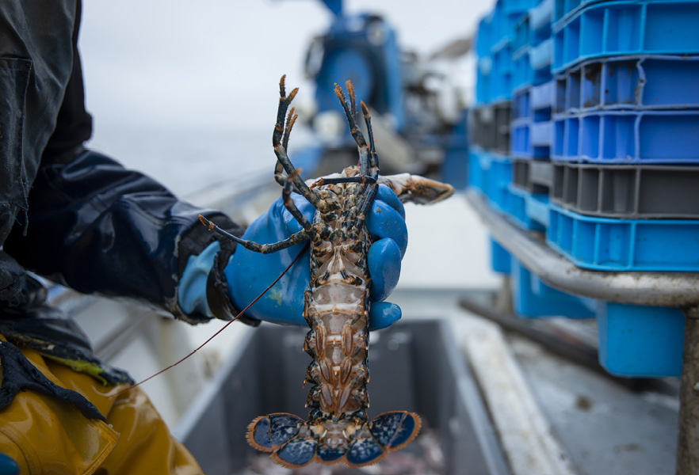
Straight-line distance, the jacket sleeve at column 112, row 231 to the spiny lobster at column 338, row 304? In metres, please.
That's roughly 0.177 meters.

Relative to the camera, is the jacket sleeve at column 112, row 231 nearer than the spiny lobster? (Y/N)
N

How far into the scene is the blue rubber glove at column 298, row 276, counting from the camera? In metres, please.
Roughly 0.442 meters.

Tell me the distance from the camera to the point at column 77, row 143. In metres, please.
Its depth is about 0.492 meters.

